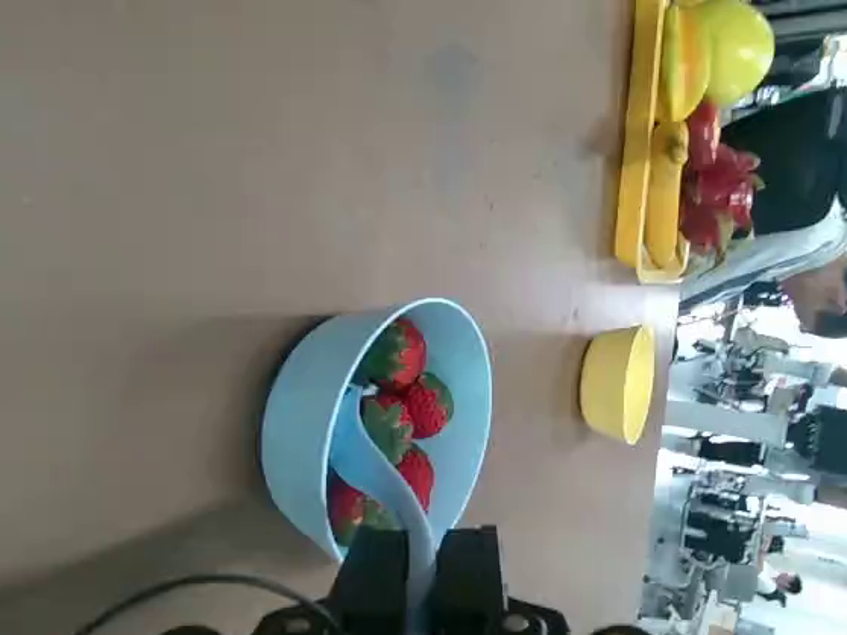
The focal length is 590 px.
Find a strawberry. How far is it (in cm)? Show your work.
Pixel: (427, 398)
Endpoints: (422, 375), (437, 432)
Span in pixels = sqrt((437 - 422)**2 + (432 - 375)**2) = 59 px
Real span ~ 2.8 cm
Distance = focal length * real span / span in pixels = 590 * 2.8 / 59 = 28.0 cm
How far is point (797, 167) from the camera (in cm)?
107.8
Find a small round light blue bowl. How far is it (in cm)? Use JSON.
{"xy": [313, 432], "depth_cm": 20.0}
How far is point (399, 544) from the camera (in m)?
0.135
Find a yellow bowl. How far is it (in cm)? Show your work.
Pixel: (620, 357)
Endpoints: (617, 330), (617, 438)
Span in pixels = 438 - 330 = 108 px
Real span ~ 10.1 cm
Distance = focal length * real span / span in pixels = 590 * 10.1 / 108 = 55.2 cm
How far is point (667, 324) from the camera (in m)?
0.871
